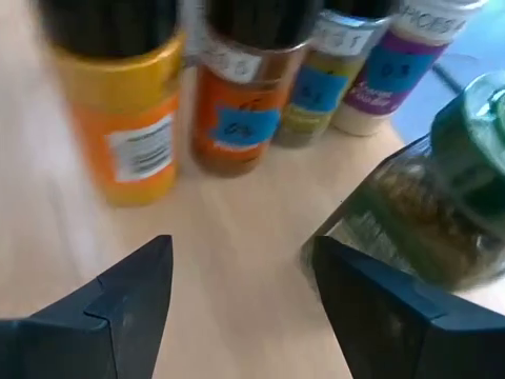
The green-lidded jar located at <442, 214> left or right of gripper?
right
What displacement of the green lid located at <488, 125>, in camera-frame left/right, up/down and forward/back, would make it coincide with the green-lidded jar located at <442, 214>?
left 0.00 m, down 0.02 m and forward 0.01 m
